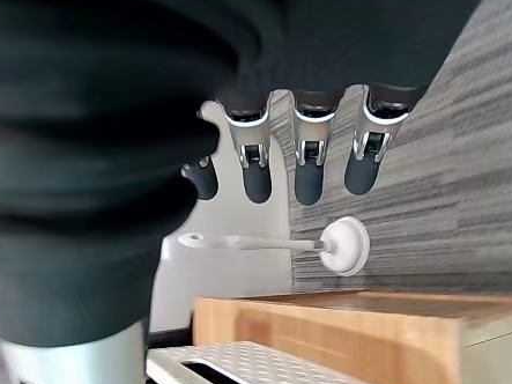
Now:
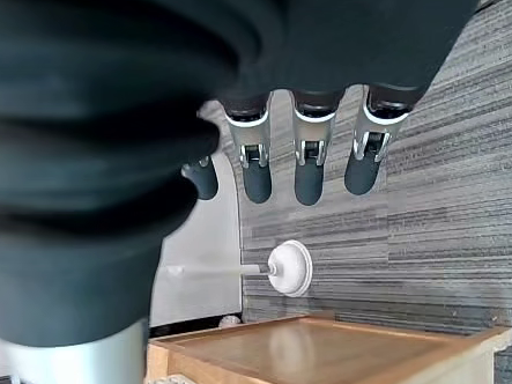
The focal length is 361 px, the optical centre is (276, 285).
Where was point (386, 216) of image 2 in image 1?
[454, 181]
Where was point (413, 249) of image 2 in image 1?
[486, 213]
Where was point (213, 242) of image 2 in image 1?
[264, 223]
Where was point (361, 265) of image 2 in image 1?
[425, 237]
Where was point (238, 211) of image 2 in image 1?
[288, 193]
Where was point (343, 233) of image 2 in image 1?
[404, 204]
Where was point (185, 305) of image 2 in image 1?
[237, 286]
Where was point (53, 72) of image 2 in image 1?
on the gripper
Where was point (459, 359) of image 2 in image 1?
out of view
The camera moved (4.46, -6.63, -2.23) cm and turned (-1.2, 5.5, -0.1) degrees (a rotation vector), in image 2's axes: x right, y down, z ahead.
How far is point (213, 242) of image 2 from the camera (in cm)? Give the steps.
Match in image 1: (264, 223)
Lens distortion: small
Corrected for the turn = (264, 223) rotated by (1.2, -5.5, 0.1) degrees = (229, 215)
Parallax in y = 215 − 242 = -27 px
Pixels from centre = 215 − 285 = -70 px
Depth = (focal length × move down − pixels from centre × move ahead) / parallax = (361 × (-6.63) − (-70) × (-2.23)) / (-27) = (-2393.43 − 156.1) / (-27) = -2549.53 / (-27) = 94.4 cm
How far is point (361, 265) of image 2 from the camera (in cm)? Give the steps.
Match in image 1: (425, 237)
Lens distortion: small
Corrected for the turn = (425, 237) rotated by (1.2, -5.5, 0.1) degrees = (386, 231)
Parallax in y = 231 − 265 = -34 px
Pixels from centre = 231 − 285 = -54 px
Depth = (focal length × move down − pixels from centre × move ahead) / parallax = (361 × (-6.63) − (-54) × (-2.23)) / (-34) = (-2393.43 − 120.42) / (-34) = -2513.85 / (-34) = 73.9 cm
